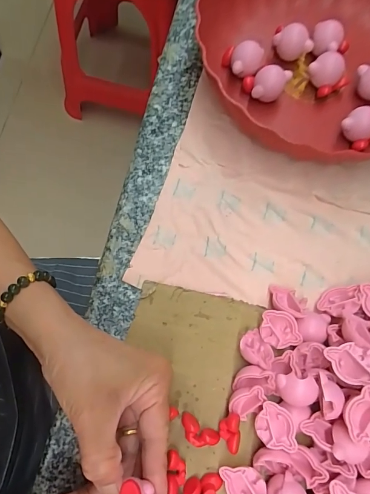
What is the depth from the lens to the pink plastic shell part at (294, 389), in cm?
24.8
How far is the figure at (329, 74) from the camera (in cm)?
32.5
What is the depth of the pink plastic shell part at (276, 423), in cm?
24.9
